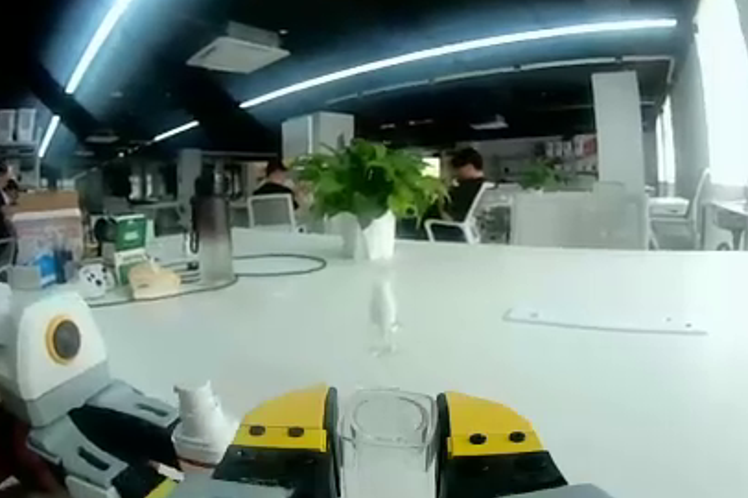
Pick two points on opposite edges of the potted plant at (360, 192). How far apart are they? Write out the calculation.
Actual size ≈ 24.3 cm
Endpoints: (334, 217), (406, 151)
Apparent size = √((406 − 334)² + (217 − 151)²) = 98 px
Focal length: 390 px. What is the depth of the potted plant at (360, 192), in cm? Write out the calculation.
Depth = focal length × actual size ÷ apparent size = 390 × 24.3 ÷ 98 = 96.7 cm
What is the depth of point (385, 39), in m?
3.84
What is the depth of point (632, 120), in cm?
448.4
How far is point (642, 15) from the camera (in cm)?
302.5
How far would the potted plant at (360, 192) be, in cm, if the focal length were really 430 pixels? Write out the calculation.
Depth = focal length × actual size ÷ apparent size = 430 × 24.3 ÷ 98 = 106.6 cm
